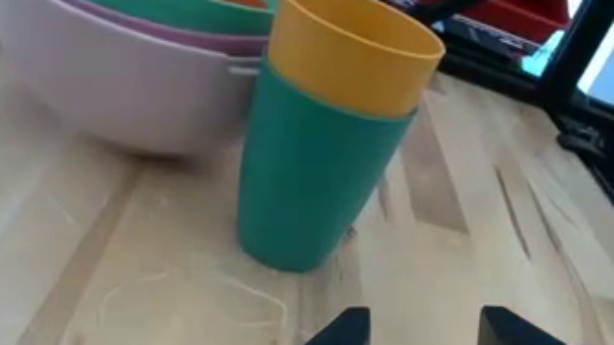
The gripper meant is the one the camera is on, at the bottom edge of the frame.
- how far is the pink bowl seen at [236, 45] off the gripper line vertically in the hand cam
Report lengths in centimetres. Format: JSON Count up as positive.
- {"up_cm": 4.4}
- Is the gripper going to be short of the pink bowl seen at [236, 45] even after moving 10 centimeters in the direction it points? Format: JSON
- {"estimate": true}
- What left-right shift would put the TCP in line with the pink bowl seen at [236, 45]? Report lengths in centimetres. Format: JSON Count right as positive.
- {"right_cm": -7.4}
